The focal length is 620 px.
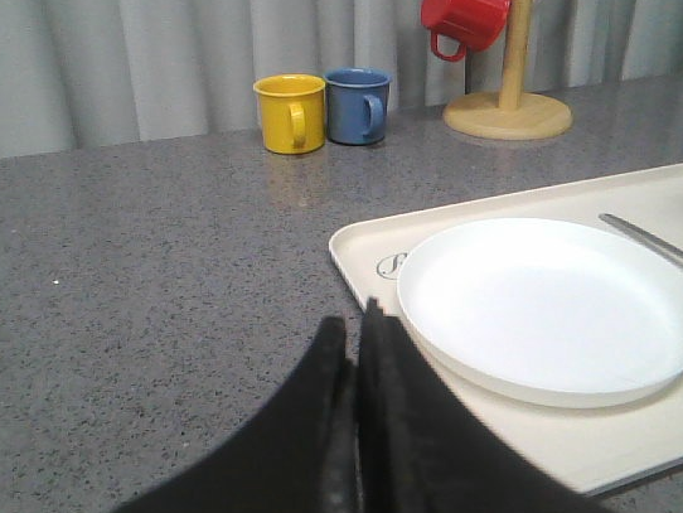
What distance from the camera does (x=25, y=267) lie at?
1.555ft

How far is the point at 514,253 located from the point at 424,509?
1.327 feet

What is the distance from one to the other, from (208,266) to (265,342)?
106 mm

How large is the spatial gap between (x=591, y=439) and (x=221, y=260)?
0.932ft

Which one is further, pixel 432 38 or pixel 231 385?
pixel 432 38

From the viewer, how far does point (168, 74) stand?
0.679m

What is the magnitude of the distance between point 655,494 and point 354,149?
1.521 ft

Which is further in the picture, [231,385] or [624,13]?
[624,13]

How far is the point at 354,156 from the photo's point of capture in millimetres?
648

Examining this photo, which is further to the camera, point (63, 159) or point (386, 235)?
point (63, 159)

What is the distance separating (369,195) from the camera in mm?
564

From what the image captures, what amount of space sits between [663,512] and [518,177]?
369 millimetres

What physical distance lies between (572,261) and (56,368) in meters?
0.343

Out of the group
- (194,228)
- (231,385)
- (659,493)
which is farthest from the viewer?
(194,228)

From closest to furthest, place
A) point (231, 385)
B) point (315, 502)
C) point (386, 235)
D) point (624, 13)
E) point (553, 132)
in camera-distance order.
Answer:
point (315, 502) → point (231, 385) → point (386, 235) → point (553, 132) → point (624, 13)

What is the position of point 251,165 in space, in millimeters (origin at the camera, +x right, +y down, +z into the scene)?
(-93, -94, 638)

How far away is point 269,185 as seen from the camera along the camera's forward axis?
23.30 inches

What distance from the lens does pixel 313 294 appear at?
1.403 ft

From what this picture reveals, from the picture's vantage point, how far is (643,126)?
69.8 cm

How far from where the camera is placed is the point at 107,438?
0.325 metres

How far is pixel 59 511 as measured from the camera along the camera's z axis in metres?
0.289

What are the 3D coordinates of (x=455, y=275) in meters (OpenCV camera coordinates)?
(0.080, 0.013, 0.431)

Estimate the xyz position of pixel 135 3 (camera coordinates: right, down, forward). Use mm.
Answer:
(-211, -260, 632)
